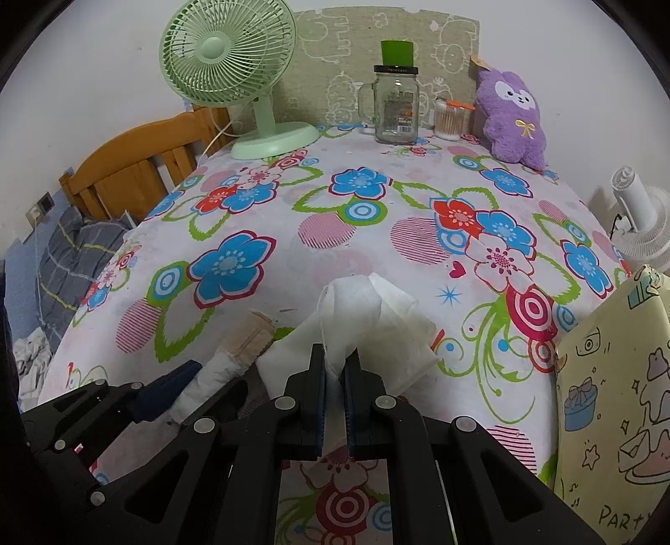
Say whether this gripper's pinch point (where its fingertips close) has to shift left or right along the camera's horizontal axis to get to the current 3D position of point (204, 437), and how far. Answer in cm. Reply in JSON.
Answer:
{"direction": "left", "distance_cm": 3.9}

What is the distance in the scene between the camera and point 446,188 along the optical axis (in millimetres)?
276

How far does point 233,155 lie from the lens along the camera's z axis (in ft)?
1.350

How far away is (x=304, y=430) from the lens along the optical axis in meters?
0.071

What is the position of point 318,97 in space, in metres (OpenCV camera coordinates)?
(-0.031, -0.410, 0.447)

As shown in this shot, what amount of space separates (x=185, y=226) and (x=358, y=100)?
1.407 ft

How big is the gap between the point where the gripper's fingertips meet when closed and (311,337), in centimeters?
1.7

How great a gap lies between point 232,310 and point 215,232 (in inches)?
4.67

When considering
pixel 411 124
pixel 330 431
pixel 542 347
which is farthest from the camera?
pixel 411 124

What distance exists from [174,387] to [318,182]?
0.271m

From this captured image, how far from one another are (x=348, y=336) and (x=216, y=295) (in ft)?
0.450

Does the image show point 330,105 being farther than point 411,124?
Yes

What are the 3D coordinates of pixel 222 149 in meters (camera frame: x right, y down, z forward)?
(-0.243, -0.307, 0.476)

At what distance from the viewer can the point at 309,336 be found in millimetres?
134

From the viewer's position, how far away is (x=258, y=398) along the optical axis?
0.461ft

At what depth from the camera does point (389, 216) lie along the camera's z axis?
0.243 meters

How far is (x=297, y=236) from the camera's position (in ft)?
0.767

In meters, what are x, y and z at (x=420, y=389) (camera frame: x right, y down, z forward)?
(0.051, 0.059, 0.136)

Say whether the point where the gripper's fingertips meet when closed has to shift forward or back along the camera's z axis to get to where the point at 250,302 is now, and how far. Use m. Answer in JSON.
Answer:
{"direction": "forward", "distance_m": 0.060}

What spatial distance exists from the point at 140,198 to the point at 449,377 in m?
0.961

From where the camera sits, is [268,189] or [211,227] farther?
[268,189]

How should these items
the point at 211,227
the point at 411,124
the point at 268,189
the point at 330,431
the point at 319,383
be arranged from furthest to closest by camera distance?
the point at 411,124, the point at 268,189, the point at 211,227, the point at 330,431, the point at 319,383

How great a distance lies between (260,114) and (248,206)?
245 millimetres

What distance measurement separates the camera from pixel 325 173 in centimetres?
31.9

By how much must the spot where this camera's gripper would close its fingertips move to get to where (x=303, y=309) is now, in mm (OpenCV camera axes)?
(-22, -21, 52)

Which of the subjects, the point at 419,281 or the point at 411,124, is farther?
the point at 411,124

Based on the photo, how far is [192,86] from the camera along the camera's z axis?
25.5 centimetres
